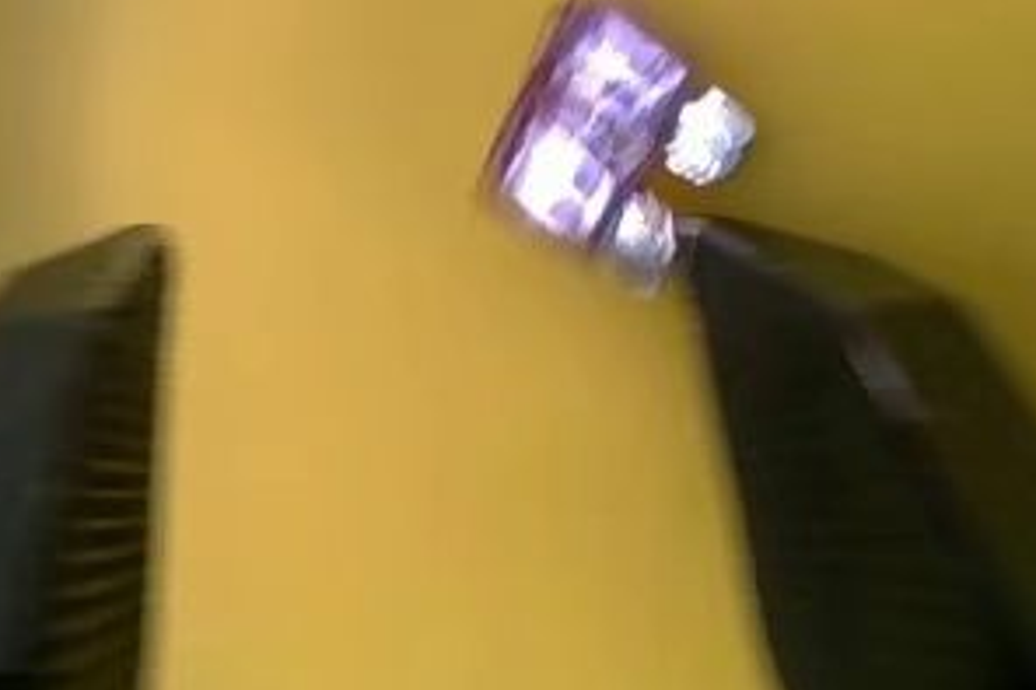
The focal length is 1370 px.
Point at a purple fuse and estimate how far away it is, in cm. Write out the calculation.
Pixel: (614, 103)
Edges: (559, 237), (671, 51)
Apparent size = sqrt((671 - 559)^2 + (237 - 51)^2) = 217 px
True size: about 1.7 cm
Distance = focal length * true size / apparent size = 1370 * 1.7 / 217 = 10.7 cm
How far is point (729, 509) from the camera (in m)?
0.095
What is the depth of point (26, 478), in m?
0.064
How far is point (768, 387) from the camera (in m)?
0.081
